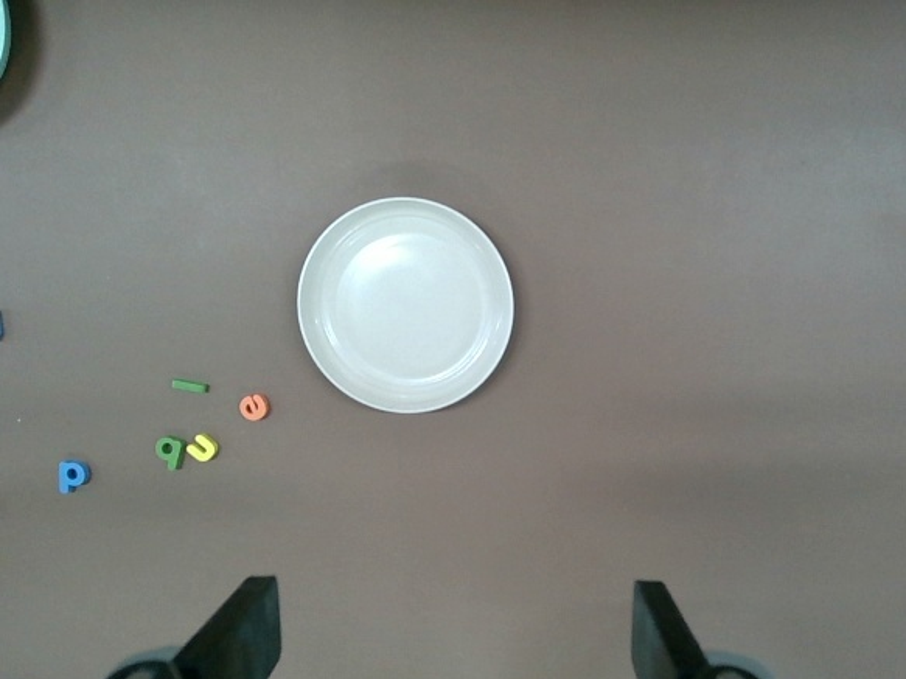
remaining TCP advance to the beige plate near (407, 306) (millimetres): 423
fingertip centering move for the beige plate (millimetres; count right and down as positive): [-74, -77]
